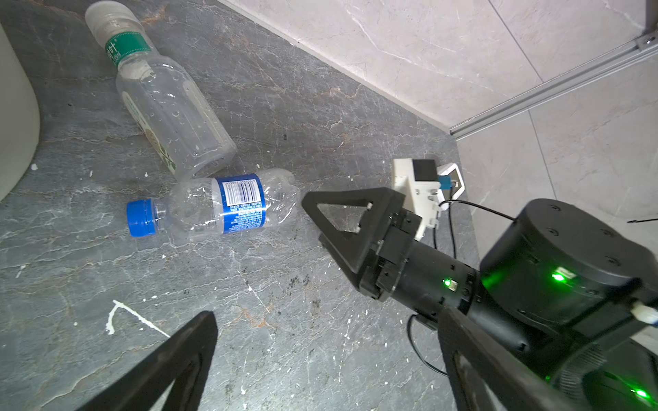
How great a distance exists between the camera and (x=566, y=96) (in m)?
0.57

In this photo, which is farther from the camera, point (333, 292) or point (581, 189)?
point (581, 189)

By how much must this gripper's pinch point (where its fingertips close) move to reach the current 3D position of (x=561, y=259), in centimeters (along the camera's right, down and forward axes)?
(13.0, -1.7, 3.4)

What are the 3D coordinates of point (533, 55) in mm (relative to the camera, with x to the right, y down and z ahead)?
(448, -286, 503)

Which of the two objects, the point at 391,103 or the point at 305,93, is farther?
the point at 391,103

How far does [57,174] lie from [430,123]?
749 mm

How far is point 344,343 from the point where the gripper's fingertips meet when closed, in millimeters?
273

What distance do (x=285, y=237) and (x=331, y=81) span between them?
0.29 meters

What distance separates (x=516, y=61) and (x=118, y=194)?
29.32 inches

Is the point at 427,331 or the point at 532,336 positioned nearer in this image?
the point at 532,336

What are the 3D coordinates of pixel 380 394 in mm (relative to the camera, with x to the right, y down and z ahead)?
(76, 276, 340)

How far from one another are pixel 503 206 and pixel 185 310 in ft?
2.56

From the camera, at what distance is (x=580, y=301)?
0.14 meters

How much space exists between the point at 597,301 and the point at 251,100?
37.5 centimetres

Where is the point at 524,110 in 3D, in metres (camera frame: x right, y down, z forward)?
(0.543, -0.220, 0.637)

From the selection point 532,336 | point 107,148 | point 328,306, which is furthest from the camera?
point 328,306

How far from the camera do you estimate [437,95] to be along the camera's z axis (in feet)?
1.98

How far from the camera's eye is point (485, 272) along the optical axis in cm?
17.2

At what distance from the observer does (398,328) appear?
39.2 cm

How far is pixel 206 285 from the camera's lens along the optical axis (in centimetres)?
24.2

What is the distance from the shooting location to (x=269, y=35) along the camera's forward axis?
0.37m

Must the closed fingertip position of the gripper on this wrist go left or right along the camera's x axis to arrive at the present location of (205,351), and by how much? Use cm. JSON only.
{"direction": "left", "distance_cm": 4.7}

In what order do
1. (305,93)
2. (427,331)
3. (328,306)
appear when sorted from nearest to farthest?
(328,306) → (305,93) → (427,331)

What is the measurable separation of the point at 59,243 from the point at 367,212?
0.831 ft

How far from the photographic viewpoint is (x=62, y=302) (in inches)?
7.18

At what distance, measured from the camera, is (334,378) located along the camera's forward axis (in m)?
0.30

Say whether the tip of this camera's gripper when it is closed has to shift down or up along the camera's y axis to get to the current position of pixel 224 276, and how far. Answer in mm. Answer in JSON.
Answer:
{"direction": "down", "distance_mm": 34}
